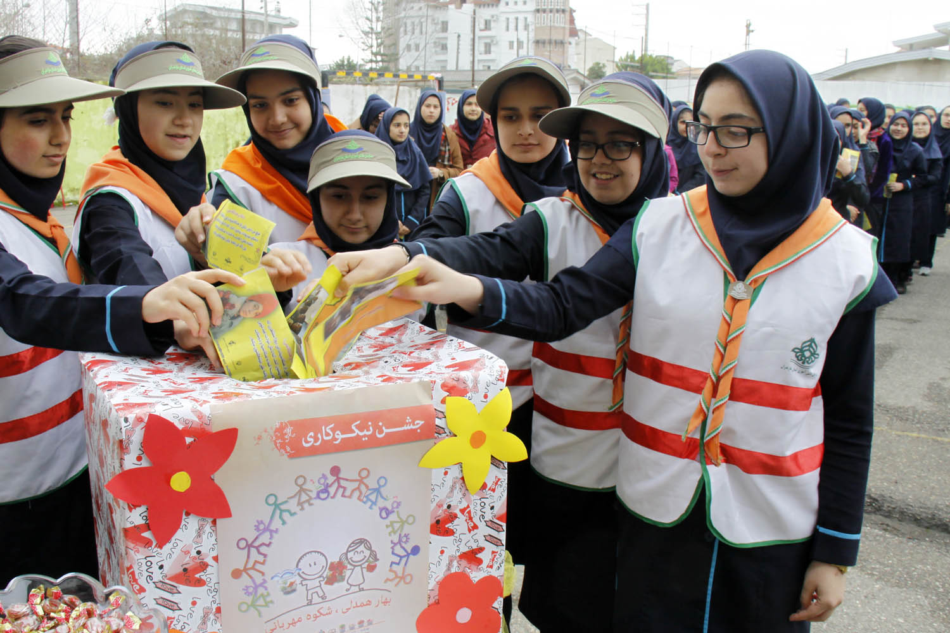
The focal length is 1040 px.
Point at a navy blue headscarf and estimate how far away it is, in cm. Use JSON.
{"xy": [786, 157], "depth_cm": 148.8}
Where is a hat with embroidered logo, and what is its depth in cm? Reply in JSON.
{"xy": [170, 73], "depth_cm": 185.4}
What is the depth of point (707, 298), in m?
1.53
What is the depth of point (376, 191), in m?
1.96
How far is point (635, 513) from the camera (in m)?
1.60
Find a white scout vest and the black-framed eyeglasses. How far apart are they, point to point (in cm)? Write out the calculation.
White scout vest: pixel (760, 380), depth ≈ 149.3 cm
Black-framed eyeglasses: pixel (721, 134), depth ≈ 150.6 cm
Difference in the image plane ≈ 36.0 cm
Depth difference = 150.6 - 149.3 = 1.3 cm
Straight-line distance = √(difference in the image plane² + depth difference²) = √(36.0² + 1.3²) = 36.0 cm
